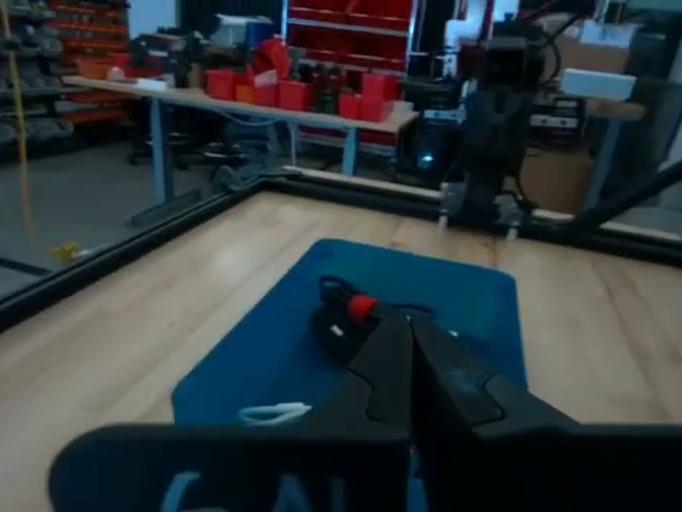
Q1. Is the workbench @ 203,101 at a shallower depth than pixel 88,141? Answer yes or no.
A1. yes

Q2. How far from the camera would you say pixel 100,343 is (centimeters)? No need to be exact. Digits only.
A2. 38

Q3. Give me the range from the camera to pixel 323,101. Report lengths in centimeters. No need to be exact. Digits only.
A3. 237

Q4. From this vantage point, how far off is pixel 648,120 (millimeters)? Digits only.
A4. 2577

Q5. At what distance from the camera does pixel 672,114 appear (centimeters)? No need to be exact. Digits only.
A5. 264

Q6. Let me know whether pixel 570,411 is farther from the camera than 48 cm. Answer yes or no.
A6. no

